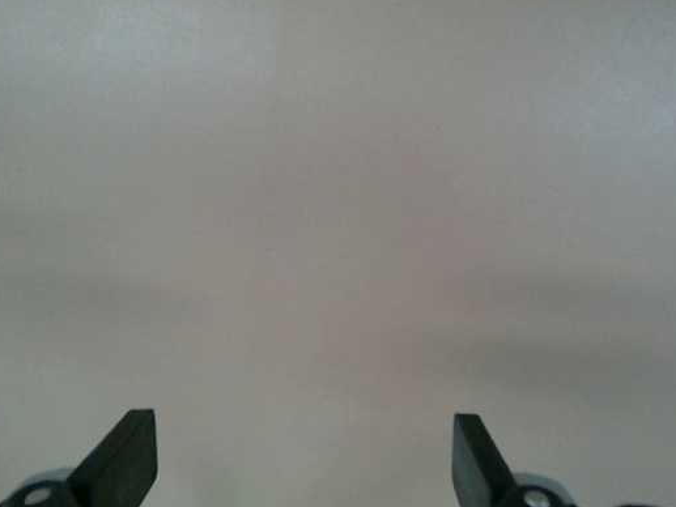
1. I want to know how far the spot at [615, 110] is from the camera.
50.3 cm
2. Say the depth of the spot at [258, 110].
52.6 cm
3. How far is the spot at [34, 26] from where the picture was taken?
52.0 cm
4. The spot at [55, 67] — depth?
52.8 cm
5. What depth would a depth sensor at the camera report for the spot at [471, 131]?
51.7 cm
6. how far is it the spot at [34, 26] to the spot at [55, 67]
4.5 cm
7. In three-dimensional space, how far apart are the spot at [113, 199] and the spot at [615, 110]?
53.9 cm
